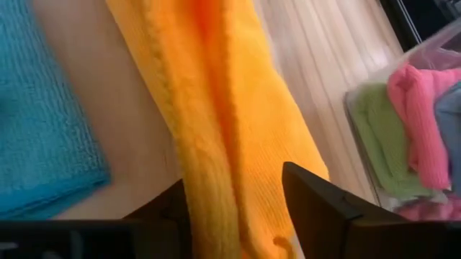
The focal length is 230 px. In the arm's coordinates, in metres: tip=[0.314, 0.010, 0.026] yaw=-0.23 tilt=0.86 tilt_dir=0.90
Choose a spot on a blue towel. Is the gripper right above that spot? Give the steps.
Blue towel: at (53, 167)
Spot straight below the gripper: (215, 184)
Offset right in the picture ~ -0.082 m
Offset up in the picture ~ -0.002 m
Picture right, in the arm's axes = (cos(yaw), sin(yaw)) = (cos(-0.23), sin(-0.23)) = (0.974, -0.228)
Picture up, in the arm's axes = (-sin(yaw), cos(yaw)) = (0.228, 0.974)
Move = offset right * picture right + offset up * picture up = -0.082 * (0.974, -0.228) + (-0.002) * (0.228, 0.974) = (-0.080, 0.017) m
Goal = tip + move = (0.314, 0.010) + (-0.080, 0.017) = (0.234, 0.027) m
Length of the move = sqrt((-0.080)**2 + 0.017**2) = 0.082 m
Lined up (within 0.02 m)? 0.082 >= 0.02, so no
